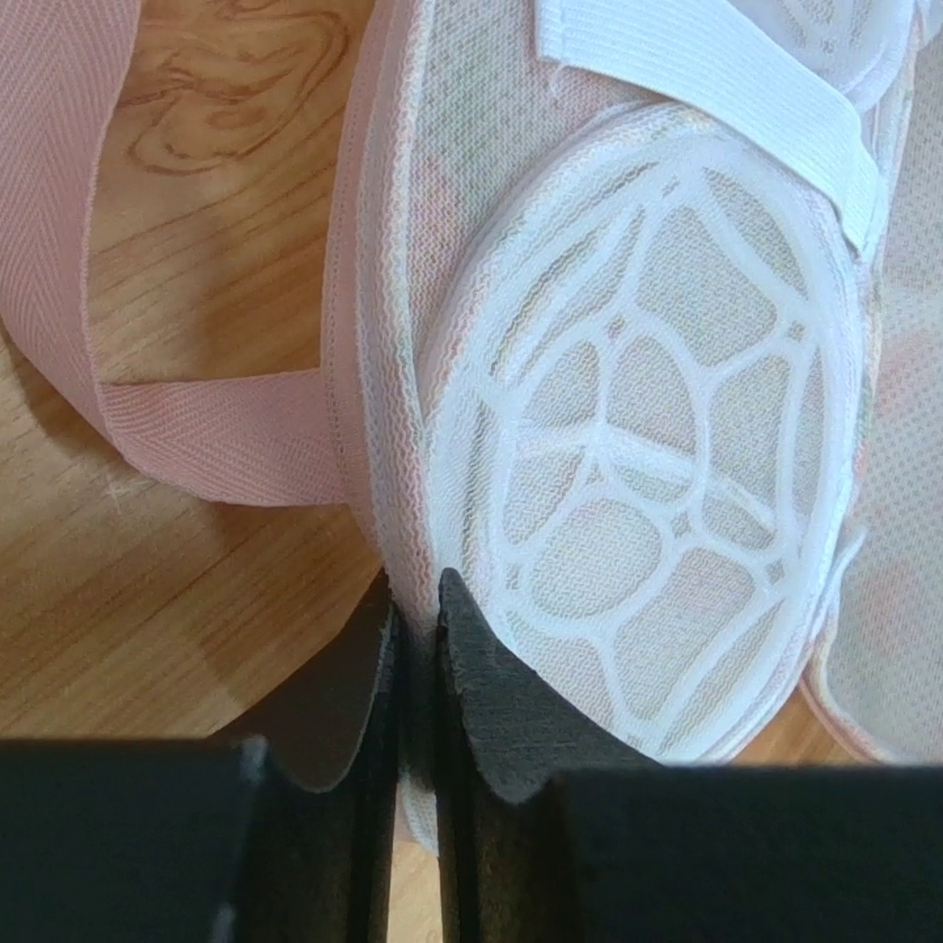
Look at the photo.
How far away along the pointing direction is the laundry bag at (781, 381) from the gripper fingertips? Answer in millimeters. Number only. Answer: 66
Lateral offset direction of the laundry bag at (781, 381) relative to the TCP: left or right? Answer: right
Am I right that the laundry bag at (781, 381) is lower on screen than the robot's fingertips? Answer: no
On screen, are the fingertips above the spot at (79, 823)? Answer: yes
